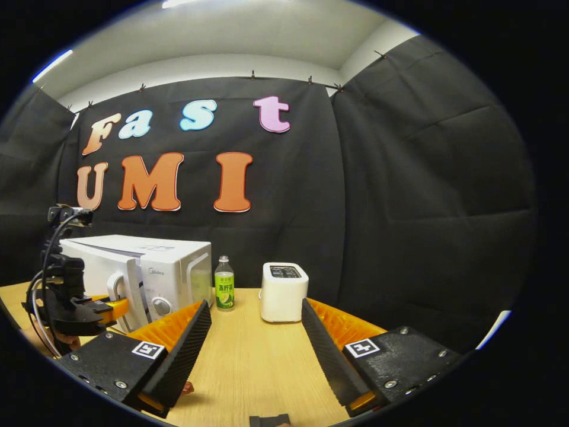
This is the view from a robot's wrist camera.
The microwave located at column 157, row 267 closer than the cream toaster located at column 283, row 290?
Yes.
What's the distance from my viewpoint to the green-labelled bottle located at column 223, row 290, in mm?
Around 532 mm.
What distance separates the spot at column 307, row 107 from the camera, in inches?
Around 35 in.
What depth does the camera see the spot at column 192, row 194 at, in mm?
Around 741 mm.
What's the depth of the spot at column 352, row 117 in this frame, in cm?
Around 84 cm.
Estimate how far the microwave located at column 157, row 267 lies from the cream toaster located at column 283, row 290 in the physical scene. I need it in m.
Around 0.32 m.
